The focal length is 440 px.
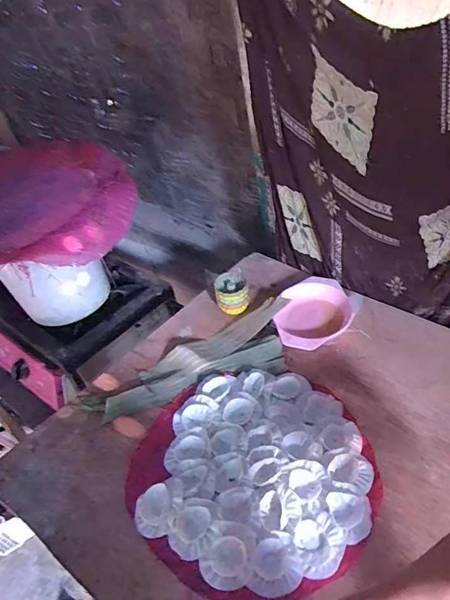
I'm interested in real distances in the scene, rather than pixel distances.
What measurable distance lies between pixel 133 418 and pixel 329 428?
311 mm

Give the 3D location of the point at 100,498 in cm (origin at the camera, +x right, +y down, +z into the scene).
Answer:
(-17.2, 28.0, 63.3)

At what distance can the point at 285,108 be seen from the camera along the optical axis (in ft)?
2.430

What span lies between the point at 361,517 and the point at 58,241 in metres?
0.640

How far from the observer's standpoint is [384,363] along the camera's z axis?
2.371 feet

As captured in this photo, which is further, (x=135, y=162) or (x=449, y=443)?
(x=135, y=162)

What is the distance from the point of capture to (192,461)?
2.045 ft

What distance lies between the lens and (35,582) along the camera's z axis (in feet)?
4.880

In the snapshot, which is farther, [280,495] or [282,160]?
[282,160]

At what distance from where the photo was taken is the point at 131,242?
3.882ft

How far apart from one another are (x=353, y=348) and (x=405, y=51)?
45.2 cm

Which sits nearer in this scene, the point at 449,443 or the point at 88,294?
the point at 449,443

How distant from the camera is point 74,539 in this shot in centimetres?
59.7

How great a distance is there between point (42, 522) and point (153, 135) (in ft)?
3.199

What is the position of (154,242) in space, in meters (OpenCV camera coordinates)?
(-0.185, -0.154, 1.218)

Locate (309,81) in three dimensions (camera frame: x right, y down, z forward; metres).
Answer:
(0.136, -0.345, 0.688)

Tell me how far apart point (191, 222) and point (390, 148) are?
2.498 ft

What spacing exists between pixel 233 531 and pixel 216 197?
89.8cm

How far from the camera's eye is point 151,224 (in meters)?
1.170

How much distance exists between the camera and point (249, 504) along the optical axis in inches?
22.37

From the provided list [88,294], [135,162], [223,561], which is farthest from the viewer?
[135,162]

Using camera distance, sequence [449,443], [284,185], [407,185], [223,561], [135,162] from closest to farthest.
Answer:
1. [223,561]
2. [449,443]
3. [407,185]
4. [284,185]
5. [135,162]

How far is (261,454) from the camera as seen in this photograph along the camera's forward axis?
0.617 meters
